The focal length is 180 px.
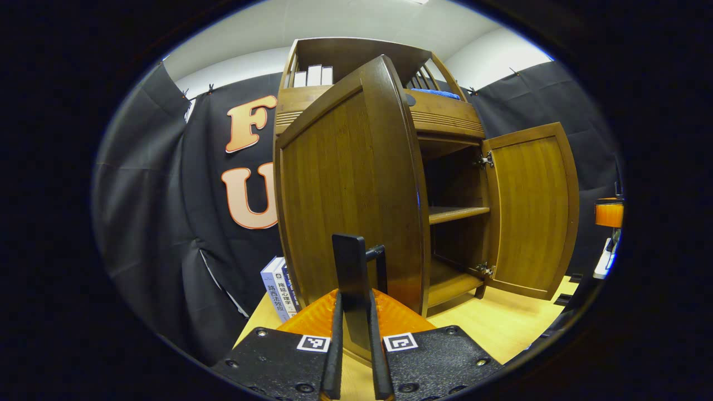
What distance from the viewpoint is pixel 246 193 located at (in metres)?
0.651

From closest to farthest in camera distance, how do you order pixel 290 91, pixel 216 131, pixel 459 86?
pixel 290 91 → pixel 459 86 → pixel 216 131

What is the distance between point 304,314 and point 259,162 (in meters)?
0.725

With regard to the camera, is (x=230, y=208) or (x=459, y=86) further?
(x=230, y=208)

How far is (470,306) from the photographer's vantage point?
1.381 ft

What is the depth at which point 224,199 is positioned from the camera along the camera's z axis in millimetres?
632

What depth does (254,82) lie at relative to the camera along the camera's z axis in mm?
614

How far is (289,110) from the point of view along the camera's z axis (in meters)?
0.301

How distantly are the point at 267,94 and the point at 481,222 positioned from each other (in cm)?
105.8

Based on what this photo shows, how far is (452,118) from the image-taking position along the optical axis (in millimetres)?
362

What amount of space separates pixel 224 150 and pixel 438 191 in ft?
3.086

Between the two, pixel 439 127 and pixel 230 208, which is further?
pixel 230 208

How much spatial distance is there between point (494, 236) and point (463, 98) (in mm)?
502

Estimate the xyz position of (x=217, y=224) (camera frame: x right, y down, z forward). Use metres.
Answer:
(-0.620, 0.111, 0.626)

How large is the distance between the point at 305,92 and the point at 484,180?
537 millimetres

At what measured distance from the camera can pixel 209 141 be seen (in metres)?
0.587

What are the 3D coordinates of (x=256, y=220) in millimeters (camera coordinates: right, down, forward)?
(-416, 82, 671)

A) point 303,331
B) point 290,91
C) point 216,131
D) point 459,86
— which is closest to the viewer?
point 303,331

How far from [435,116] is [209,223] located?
3.109ft

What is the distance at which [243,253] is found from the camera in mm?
675

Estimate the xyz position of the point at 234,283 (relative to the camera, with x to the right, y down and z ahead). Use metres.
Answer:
(-0.605, 0.461, 0.661)

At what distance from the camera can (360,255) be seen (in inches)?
3.79

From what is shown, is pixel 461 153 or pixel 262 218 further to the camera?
pixel 262 218
